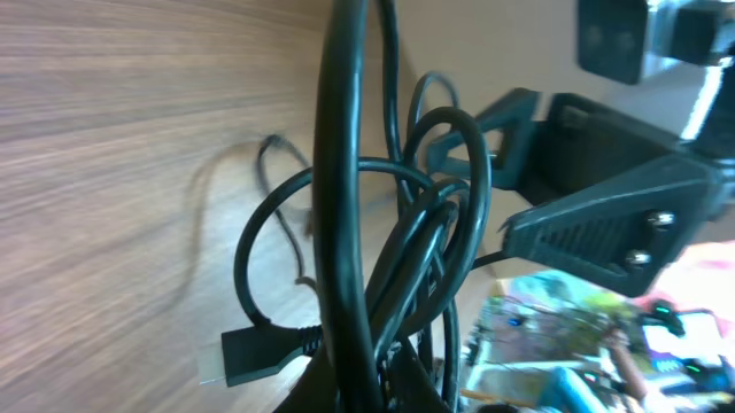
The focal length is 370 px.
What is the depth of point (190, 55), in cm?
41.2
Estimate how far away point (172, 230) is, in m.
0.35
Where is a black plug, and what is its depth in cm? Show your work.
Pixel: (261, 348)
Edges: (267, 325), (277, 372)
Apparent size = √((277 − 267)² + (372 − 325)²) = 48 px
True size ≈ 3.2 cm
Distance from the camera = focal length × true size / apparent size = 370 × 3.2 / 48 = 24.7 cm
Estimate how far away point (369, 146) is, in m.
0.65
